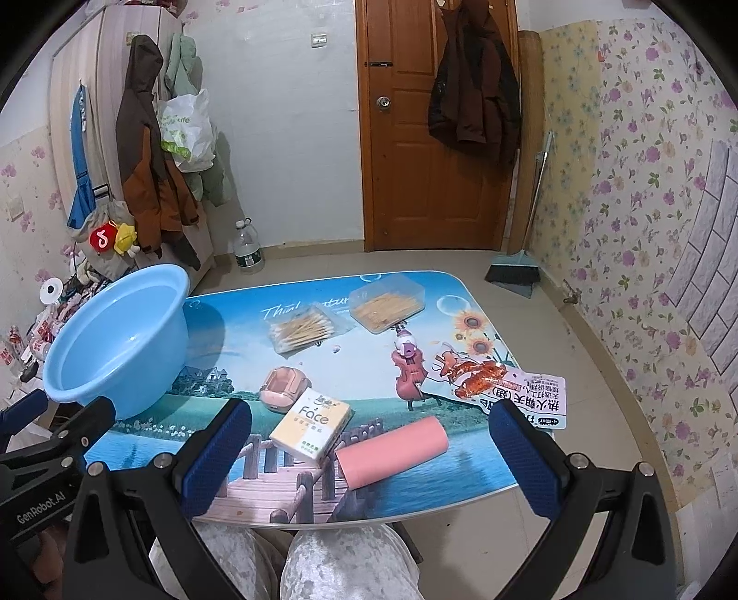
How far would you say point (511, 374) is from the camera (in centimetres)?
26.9

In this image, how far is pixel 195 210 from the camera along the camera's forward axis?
3.390ft

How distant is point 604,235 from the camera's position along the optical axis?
2.797 feet

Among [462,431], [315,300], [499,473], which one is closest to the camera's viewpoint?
[499,473]

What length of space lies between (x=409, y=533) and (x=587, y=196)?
57.14 inches

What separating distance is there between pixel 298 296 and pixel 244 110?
4.627ft

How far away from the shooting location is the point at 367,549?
0.204 meters

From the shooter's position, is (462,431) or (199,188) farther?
(199,188)

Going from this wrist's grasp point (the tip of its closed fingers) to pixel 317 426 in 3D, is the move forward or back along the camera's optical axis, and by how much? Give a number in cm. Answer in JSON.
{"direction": "forward", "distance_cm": 9.4}

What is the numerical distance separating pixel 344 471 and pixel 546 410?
20.3cm

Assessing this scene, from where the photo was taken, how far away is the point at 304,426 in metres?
0.222

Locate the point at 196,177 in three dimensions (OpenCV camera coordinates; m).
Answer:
(-0.798, -0.639, 1.003)

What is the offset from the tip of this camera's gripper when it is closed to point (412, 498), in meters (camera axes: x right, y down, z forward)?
(0.033, 0.108, 0.060)

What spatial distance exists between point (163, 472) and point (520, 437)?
0.110 meters

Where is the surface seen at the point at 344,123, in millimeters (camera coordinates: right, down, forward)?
(-133, -1018, 1240)

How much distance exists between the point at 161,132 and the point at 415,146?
4.140ft

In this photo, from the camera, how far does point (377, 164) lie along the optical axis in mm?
1388

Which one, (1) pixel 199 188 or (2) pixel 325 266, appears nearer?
(1) pixel 199 188

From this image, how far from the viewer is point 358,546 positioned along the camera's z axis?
20.4 cm

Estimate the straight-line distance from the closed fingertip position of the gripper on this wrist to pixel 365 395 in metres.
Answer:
0.153

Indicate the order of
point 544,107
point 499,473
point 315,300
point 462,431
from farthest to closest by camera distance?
point 544,107 → point 315,300 → point 462,431 → point 499,473

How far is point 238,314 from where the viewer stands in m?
0.391

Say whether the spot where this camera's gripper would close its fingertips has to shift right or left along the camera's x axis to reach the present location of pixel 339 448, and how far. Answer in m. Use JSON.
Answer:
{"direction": "left", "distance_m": 0.028}

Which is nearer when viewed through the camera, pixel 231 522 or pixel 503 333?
pixel 231 522

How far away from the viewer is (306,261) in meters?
1.674

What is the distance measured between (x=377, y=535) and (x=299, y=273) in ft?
4.839

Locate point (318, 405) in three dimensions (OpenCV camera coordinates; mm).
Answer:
(-46, 80, 241)
